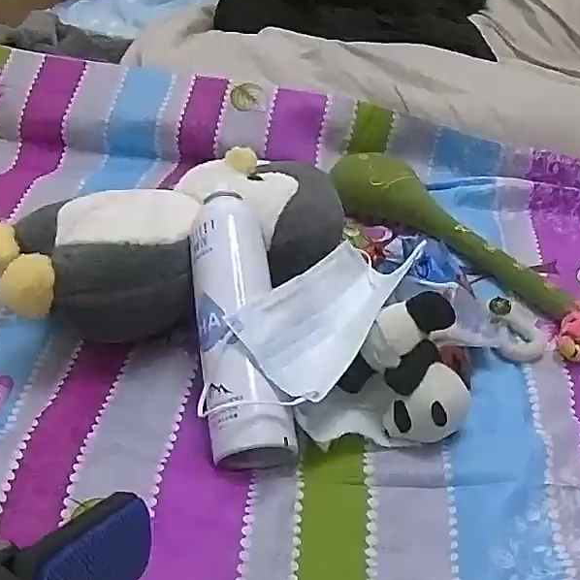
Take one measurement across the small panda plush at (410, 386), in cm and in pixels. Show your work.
True span ≈ 9.9 cm
Opposite edges: (385, 429), (454, 313)
Span in the image = √((454 − 385)² + (429 − 313)²) = 135 px
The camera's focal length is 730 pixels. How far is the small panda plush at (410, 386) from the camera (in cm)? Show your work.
Depth = focal length × true span ÷ span in the image = 730 × 9.9 ÷ 135 = 53.5 cm
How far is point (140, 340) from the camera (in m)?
0.59
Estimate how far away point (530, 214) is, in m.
0.82
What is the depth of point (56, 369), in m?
0.55
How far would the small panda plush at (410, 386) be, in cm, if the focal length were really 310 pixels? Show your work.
Depth = focal length × true span ÷ span in the image = 310 × 9.9 ÷ 135 = 22.7 cm
